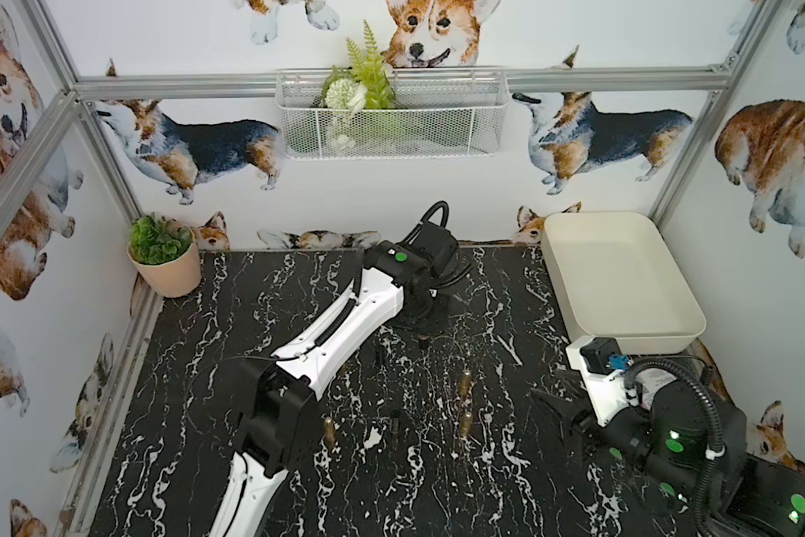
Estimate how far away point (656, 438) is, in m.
0.491
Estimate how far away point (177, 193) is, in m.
1.145
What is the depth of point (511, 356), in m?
1.050
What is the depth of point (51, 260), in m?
0.864
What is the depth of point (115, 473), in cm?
90.2
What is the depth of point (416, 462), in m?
0.908
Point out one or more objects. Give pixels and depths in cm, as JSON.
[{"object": "artificial fern with flower", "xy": [362, 85], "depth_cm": 83.3}, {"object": "potted green plant", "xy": [164, 249], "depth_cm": 105.5}]
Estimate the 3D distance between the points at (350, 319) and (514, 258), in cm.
72.8
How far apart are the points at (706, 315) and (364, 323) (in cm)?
76.5
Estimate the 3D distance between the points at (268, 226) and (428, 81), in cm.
51.1
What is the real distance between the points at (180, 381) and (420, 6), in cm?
81.0
